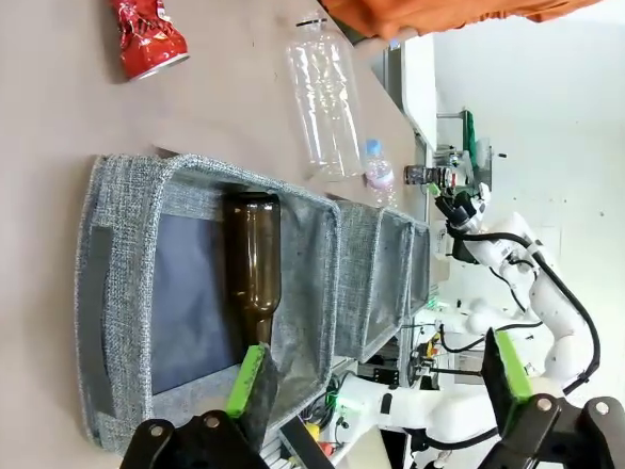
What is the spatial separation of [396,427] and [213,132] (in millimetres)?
893

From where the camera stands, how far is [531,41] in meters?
2.314

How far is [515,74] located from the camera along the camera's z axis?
2674 millimetres

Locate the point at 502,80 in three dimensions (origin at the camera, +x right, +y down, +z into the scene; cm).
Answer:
(158.7, -129.5, 278.9)

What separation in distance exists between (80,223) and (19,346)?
96 mm

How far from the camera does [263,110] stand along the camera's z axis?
43.8cm

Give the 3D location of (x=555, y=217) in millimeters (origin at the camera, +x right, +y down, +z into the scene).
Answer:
(2127, -157, 2934)

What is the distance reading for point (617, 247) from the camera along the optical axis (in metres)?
2.659

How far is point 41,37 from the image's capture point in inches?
7.52

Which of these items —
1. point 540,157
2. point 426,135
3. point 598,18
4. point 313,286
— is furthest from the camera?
point 540,157

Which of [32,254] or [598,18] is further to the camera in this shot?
[598,18]

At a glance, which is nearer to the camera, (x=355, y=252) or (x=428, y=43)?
(x=355, y=252)

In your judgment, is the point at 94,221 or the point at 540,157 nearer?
the point at 94,221

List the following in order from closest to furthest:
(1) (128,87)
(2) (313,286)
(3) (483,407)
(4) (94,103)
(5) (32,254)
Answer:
(5) (32,254) → (4) (94,103) → (1) (128,87) → (2) (313,286) → (3) (483,407)

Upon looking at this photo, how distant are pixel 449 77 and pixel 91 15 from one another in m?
3.297

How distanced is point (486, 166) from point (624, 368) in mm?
2252

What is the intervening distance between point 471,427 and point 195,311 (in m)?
0.757

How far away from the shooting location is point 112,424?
0.728 feet

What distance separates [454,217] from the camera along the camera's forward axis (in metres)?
1.043

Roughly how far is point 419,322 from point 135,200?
6.673 ft

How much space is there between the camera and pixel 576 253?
9.277 ft

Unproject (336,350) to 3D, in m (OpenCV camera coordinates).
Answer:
(0.033, 0.158, 0.513)

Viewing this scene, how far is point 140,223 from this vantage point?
0.215 metres
